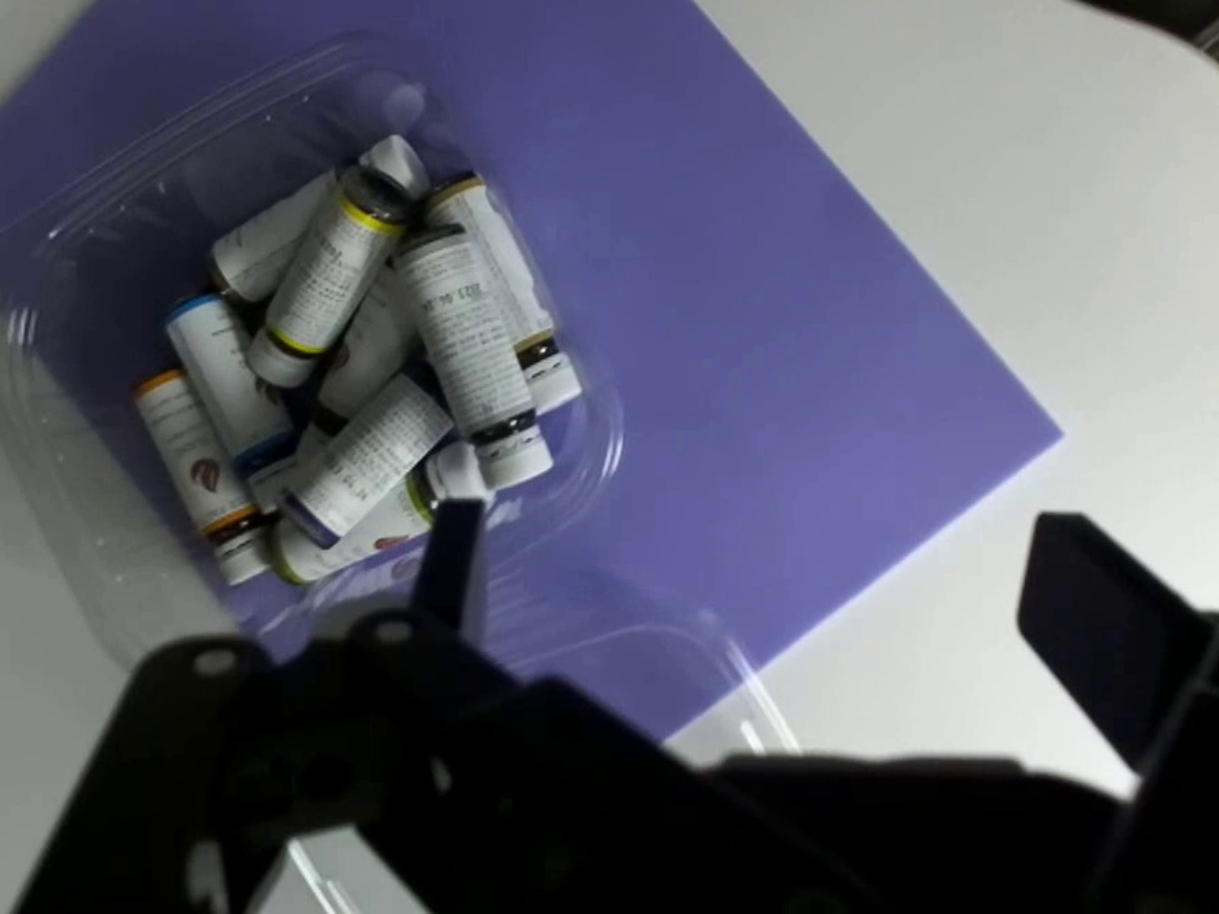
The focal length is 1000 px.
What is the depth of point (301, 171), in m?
0.34
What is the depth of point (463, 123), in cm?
33.2
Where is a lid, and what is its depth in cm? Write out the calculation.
Location: (515, 458)
Opposite edges: (481, 471), (547, 448)
Apparent size = sqrt((547 - 481)^2 + (471 - 448)^2) = 70 px
True size: about 2.1 cm
Depth = focal length * true size / apparent size = 1000 * 2.1 / 70 = 30.0 cm
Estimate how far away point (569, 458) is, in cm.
33.5
